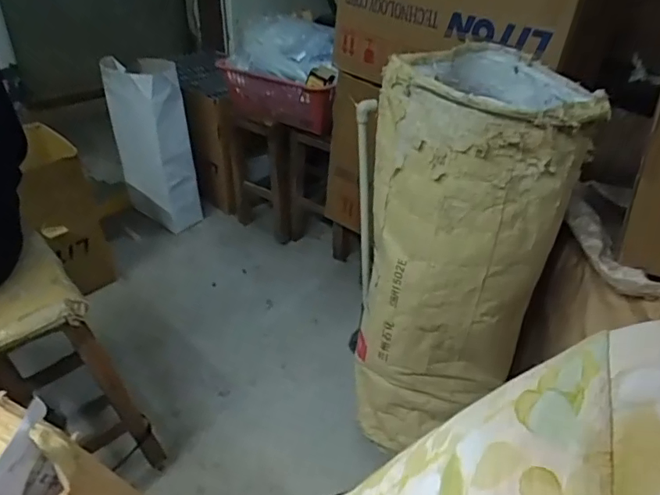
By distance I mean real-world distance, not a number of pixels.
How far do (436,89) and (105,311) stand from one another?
53.33 inches

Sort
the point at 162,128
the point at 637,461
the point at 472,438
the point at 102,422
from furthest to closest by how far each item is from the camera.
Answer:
the point at 162,128
the point at 102,422
the point at 472,438
the point at 637,461

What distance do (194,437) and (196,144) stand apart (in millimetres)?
1098

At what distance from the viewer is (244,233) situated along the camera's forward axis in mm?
2137

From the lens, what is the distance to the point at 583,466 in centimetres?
18.6

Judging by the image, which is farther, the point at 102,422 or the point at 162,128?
the point at 162,128

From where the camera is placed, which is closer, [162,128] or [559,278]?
[559,278]

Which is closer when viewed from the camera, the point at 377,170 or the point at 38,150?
the point at 377,170

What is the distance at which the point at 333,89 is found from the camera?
152.8 cm

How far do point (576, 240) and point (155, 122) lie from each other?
1.404 metres

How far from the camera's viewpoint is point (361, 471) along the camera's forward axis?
4.137 ft

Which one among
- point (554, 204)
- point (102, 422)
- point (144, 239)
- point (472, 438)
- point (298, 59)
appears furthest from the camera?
point (144, 239)

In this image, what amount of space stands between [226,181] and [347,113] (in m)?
0.770

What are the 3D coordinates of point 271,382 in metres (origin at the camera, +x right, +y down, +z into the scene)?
(-0.164, 0.380, 1.484)

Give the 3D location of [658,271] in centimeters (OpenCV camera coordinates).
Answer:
(64.6, 4.7, 103.9)

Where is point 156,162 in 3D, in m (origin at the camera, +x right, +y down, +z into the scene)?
(-0.634, -0.310, 1.937)

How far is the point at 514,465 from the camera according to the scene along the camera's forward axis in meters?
0.213

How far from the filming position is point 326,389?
1.480 m

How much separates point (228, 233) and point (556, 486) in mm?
2018

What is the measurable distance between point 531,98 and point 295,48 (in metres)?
0.839

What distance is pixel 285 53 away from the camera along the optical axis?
1.667 meters

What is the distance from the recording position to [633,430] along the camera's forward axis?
0.184 m

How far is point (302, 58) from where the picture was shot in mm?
1668
